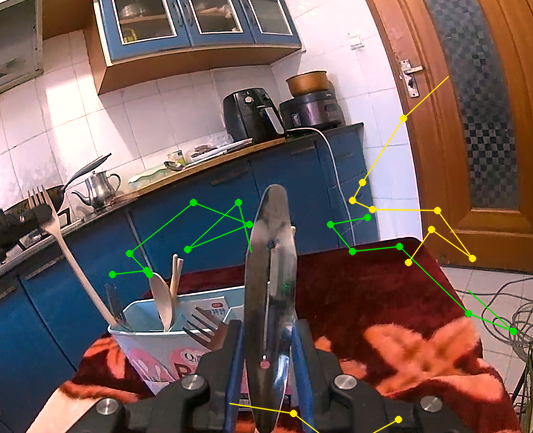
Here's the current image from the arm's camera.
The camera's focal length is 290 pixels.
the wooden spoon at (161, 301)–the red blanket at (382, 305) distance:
26.1 cm
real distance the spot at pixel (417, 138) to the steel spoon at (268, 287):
131.2 cm
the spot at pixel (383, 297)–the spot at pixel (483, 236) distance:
113.2 cm
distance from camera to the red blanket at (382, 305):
32.5 cm
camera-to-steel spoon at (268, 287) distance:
12.2 cm
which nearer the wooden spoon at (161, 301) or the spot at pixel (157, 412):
The spot at pixel (157, 412)
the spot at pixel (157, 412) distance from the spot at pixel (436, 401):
7.8 cm
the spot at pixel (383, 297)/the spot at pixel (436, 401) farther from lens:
The spot at pixel (383, 297)
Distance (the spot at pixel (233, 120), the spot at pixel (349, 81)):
67.4 cm
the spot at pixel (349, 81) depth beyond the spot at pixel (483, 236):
32.7 cm
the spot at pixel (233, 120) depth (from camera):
130.3 cm
